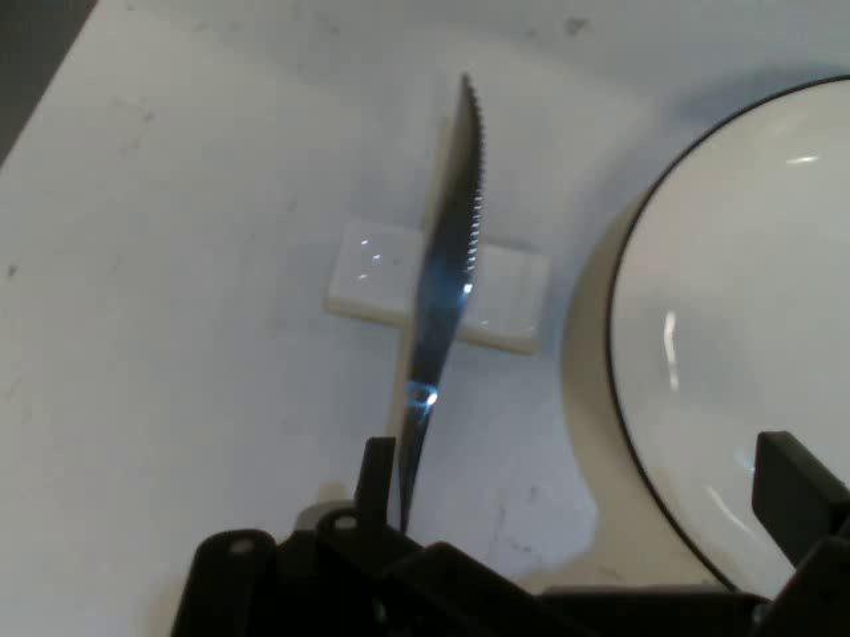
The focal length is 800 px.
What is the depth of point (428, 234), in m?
0.28
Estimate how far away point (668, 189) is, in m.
0.26
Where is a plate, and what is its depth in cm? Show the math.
Position in the image: (731, 315)
Edges: (729, 120), (729, 581)
Span in pixels = 581 - 120 = 461 px
True span ≈ 14.4 cm
Distance from the camera = focal length · true span / span in pixels = 800 · 14.4 / 461 = 25.0 cm
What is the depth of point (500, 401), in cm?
27.3
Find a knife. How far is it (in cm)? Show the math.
Position in the image: (444, 288)
Edges: (414, 299), (462, 309)
Span in pixels = √((462 - 414)² + (309 - 299)²) = 49 px
True span ≈ 1.7 cm
Distance from the camera = focal length · true span / span in pixels = 800 · 1.7 / 49 = 27.8 cm
